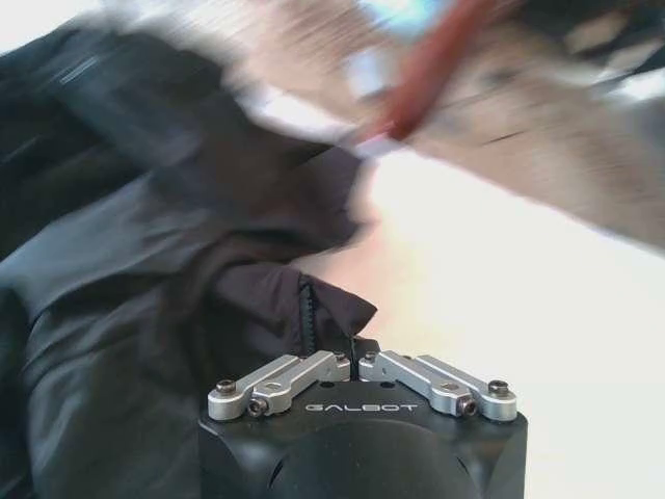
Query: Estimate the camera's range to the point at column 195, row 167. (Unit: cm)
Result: 35.9 centimeters
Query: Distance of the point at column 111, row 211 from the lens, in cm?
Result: 32.8 centimeters
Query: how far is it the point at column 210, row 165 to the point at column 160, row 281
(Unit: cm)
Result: 12.2 centimeters
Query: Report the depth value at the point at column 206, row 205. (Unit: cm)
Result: 36.0 centimeters
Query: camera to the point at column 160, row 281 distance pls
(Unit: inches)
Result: 11.7 inches
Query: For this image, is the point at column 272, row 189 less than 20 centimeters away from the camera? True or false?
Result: false
